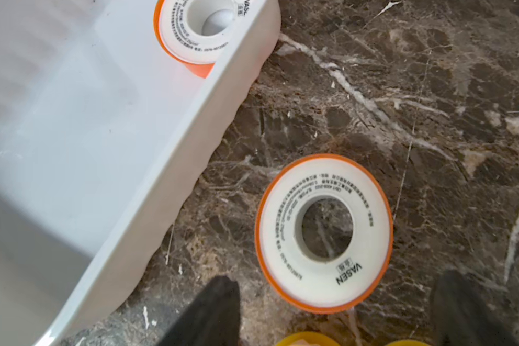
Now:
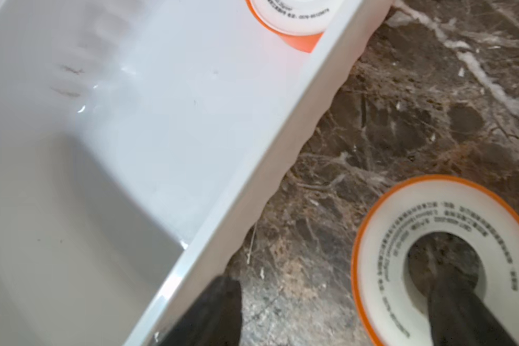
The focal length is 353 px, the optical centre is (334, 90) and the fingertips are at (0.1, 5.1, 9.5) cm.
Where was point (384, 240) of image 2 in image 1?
[279, 210]
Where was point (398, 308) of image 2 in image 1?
[293, 259]
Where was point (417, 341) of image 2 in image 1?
[308, 280]
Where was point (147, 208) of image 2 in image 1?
[57, 231]
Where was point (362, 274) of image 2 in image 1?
[263, 239]
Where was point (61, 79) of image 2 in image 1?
out of view
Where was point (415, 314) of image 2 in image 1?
[305, 261]
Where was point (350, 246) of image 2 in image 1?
[254, 226]
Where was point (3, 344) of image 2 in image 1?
out of view
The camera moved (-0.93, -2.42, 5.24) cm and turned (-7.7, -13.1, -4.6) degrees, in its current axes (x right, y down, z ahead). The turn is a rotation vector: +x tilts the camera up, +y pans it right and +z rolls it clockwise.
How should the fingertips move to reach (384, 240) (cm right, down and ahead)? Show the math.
Same point in image 1: (279, 210)
Lens distortion: small
Without the rotation = (279, 210) rotated by (7.7, 13.1, 4.6) degrees = (354, 157)
Shift in y = 157 - 240 = -83 px
Pixels from centre = 157 - 90 = 67 px
Depth = (focal length * move down - pixels from centre * move ahead) / shift = (353 * (-2.42) - 67 * 5.24) / (-83) = (-854.26 - 351.08) / (-83) = -1205.34 / (-83) = 14.5 cm
Right of the camera ≈ 2.1 cm
Down from the camera ≈ 5.8 cm
Offset = (right, down, depth) - fingertips = (2.1, 5.8, 14.5) - (0.1, 5.1, 9.5) = (2.0, 0.7, 5.0) cm
Between the fingers? no
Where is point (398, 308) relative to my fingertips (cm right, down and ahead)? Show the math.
Same point in image 1: (293, 259)
Lens distortion: small
Without the rotation = (293, 259) rotated by (7.7, 13.1, 4.6) degrees = (363, 203)
Shift in y = 203 - 308 = -105 px
Pixels from centre = 203 - 90 = 113 px
Depth = (focal length * move down - pixels from centre * move ahead) / shift = (353 * (-2.42) - 113 * 5.24) / (-105) = (-854.26 - 592.12) / (-105) = -1446.38 / (-105) = 13.8 cm
Right of the camera ≈ 2.5 cm
Down from the camera ≈ 8.0 cm
Offset = (right, down, depth) - fingertips = (2.5, 8.0, 13.8) - (0.1, 5.1, 9.5) = (2.4, 2.9, 4.3) cm
Between the fingers? no
